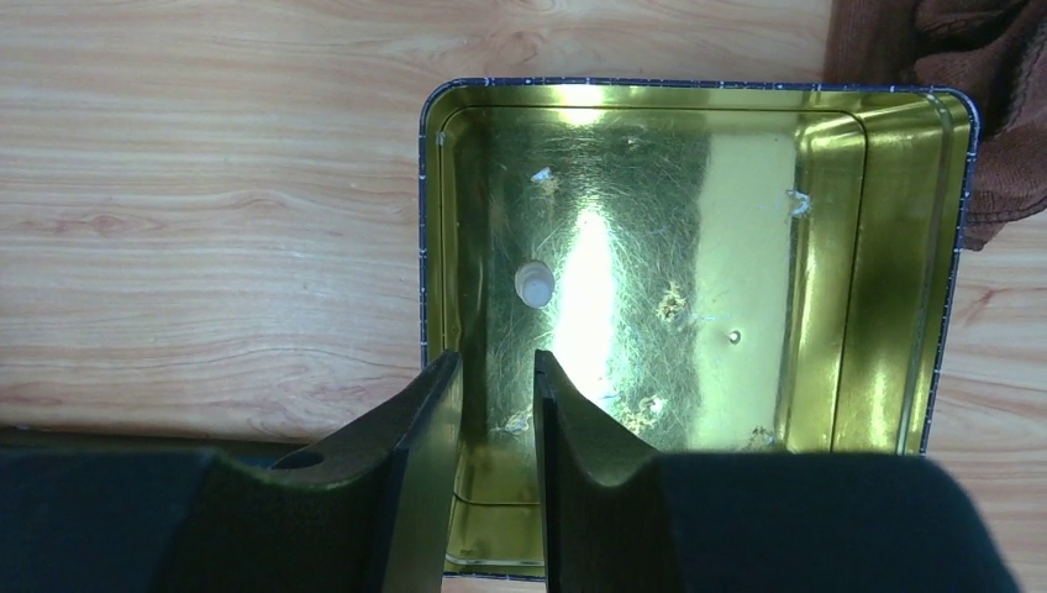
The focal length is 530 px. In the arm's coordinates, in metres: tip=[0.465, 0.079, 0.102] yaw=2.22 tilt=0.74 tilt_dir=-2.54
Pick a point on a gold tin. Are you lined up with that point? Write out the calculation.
Gold tin: pixel (736, 210)
Where the gripper would land if lowered vertically: (498, 318)
Error right in the image ~ 0.097 m
Error up in the image ~ 0.044 m
Image right, in the arm's axes = (cos(yaw), sin(yaw)) = (cos(2.22), sin(2.22)) = (-0.605, 0.797)
Image up, in the arm's axes = (-sin(yaw), cos(yaw)) = (-0.797, -0.605)
Move = error right * image right + error up * image up = 0.097 * (-0.605, 0.797) + 0.044 * (-0.797, -0.605) = (-0.094, 0.051) m
Goal = tip + move = (0.465, 0.079) + (-0.094, 0.051) = (0.371, 0.130) m
Length of the move = sqrt((-0.094)**2 + 0.051**2) = 0.107 m
Lined up (within 0.02 m)? 0.107 >= 0.02, so no
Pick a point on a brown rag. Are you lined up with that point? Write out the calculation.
Brown rag: pixel (964, 43)
Where the gripper would land if lowered vertically: (498, 318)
Error right in the image ~ 0.159 m
Error up in the image ~ 0.099 m
Image right, in the arm's axes = (cos(yaw), sin(yaw)) = (cos(2.22), sin(2.22)) = (-0.605, 0.797)
Image up, in the arm's axes = (-sin(yaw), cos(yaw)) = (-0.797, -0.605)
Move = error right * image right + error up * image up = 0.159 * (-0.605, 0.797) + 0.099 * (-0.797, -0.605) = (-0.175, 0.067) m
Goal = tip + move = (0.465, 0.079) + (-0.175, 0.067) = (0.290, 0.146) m
Length of the move = sqrt((-0.175)**2 + 0.067**2) = 0.187 m
Lined up (within 0.02 m)? 0.187 >= 0.02, so no
